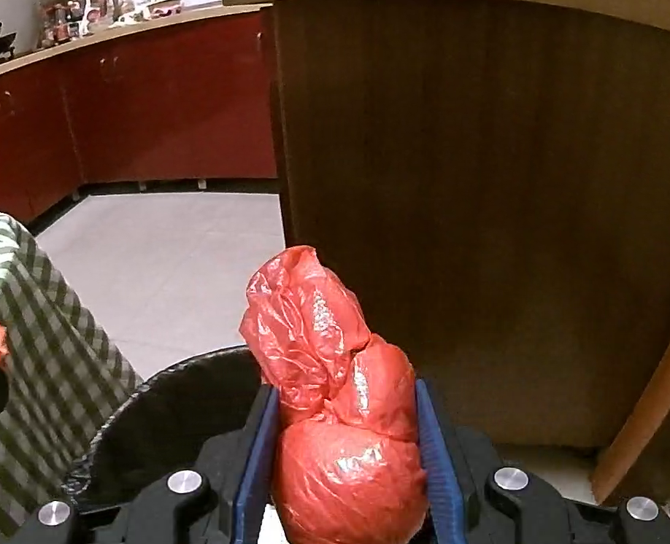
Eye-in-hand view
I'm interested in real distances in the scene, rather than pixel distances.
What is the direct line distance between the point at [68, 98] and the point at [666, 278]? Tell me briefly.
It comes to 2207 millimetres.
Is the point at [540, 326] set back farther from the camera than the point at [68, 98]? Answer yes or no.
No
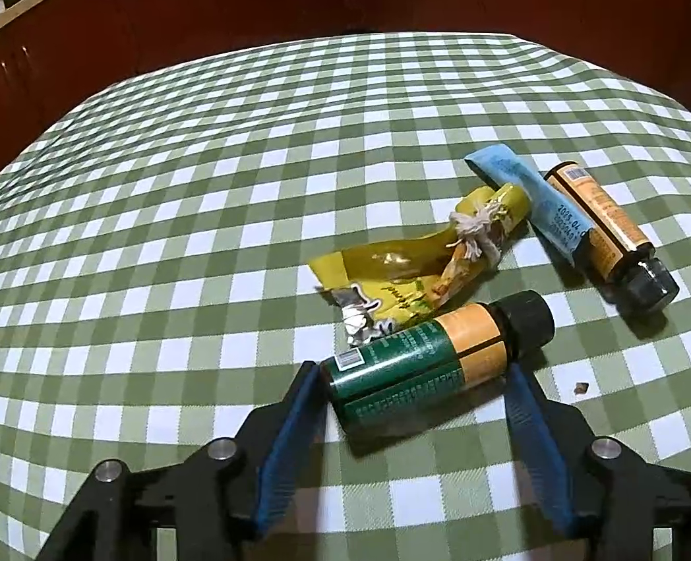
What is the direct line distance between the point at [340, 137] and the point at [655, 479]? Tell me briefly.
It comes to 213 millimetres.
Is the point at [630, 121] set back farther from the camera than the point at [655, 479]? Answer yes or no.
Yes
